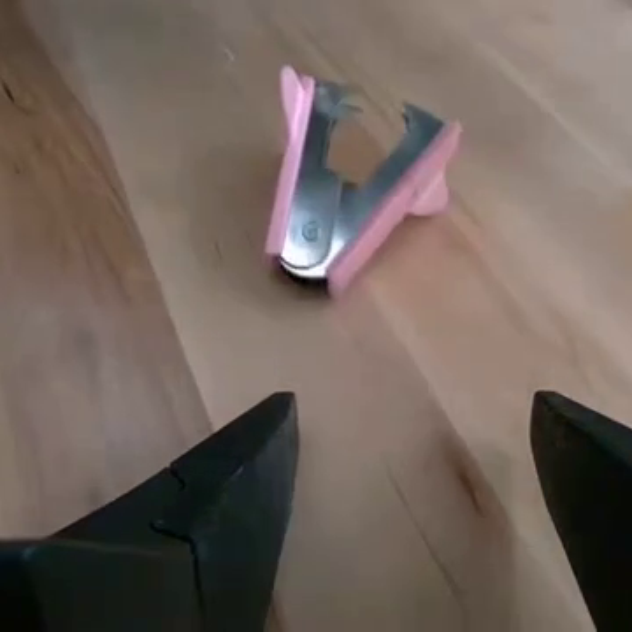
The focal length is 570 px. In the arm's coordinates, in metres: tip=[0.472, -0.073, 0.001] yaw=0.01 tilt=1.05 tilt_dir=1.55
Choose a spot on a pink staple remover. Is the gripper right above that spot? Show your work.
Pink staple remover: at (336, 216)
Going straight down, the gripper lands at: (419, 433)
Gap right in the image: about -0.020 m
Gap up in the image: about 0.048 m
Image right, in the arm's axes = (cos(yaw), sin(yaw)) = (cos(0.01), sin(0.01)) = (1.000, 0.010)
Image up, in the arm's axes = (-sin(yaw), cos(yaw)) = (-0.010, 1.000)
Move = gap right * image right + gap up * image up = -0.020 * (1.000, 0.010) + 0.048 * (-0.010, 1.000) = (-0.020, 0.048) m
Target = tip + move = (0.472, -0.073) + (-0.020, 0.048) = (0.452, -0.025) m
Length of the move = sqrt((-0.020)^2 + 0.048^2) = 0.052 m
Lined up (within 0.02 m)? 0.052 >= 0.02, so no
